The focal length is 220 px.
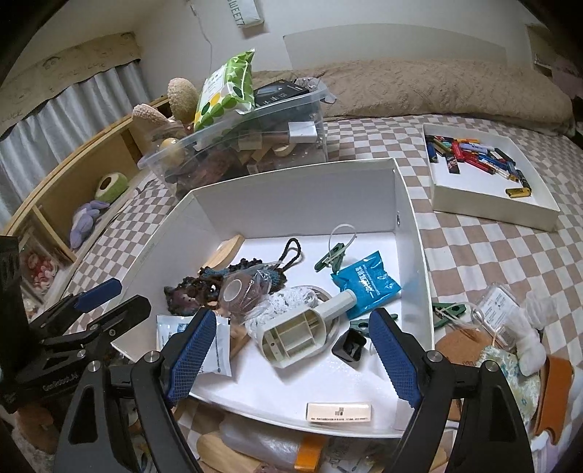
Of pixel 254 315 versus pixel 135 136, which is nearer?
pixel 254 315

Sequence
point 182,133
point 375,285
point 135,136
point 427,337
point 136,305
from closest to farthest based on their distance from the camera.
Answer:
1. point 427,337
2. point 136,305
3. point 375,285
4. point 182,133
5. point 135,136

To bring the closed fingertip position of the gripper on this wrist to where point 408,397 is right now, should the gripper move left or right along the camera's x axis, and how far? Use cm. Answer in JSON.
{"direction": "right", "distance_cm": 4.2}

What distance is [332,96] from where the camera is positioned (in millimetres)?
342

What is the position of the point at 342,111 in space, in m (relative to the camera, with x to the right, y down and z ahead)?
(0.174, -0.499, 0.682)

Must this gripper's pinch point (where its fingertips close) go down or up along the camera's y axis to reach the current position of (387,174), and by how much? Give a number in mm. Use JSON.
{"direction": "up", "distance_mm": 128}

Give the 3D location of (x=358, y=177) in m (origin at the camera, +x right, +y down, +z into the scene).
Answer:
(0.079, -0.089, 0.257)

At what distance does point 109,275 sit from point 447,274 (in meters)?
0.68

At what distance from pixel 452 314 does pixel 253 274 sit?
0.23 metres

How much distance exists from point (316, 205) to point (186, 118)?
0.30 metres

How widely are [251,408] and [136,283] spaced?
0.677 feet

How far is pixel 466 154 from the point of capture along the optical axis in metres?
0.37

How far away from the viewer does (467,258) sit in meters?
0.24

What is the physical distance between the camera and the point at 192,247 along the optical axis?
337 mm

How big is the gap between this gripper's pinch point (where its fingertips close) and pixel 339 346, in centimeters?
9.9

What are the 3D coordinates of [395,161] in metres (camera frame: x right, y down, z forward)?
(0.115, -0.100, 0.222)

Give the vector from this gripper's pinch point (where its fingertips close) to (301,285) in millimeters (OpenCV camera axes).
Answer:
(9, 9, 160)

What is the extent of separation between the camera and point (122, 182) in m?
0.71

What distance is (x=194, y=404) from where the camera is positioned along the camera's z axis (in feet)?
0.67

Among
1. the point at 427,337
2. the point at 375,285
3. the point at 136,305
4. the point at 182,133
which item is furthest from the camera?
the point at 182,133

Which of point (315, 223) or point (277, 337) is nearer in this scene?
point (277, 337)

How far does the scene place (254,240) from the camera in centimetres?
37.7

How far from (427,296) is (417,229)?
5.6 cm

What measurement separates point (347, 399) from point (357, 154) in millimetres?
499

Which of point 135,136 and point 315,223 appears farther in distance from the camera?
point 135,136

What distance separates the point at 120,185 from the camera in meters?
0.70

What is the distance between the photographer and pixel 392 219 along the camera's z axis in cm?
28.6
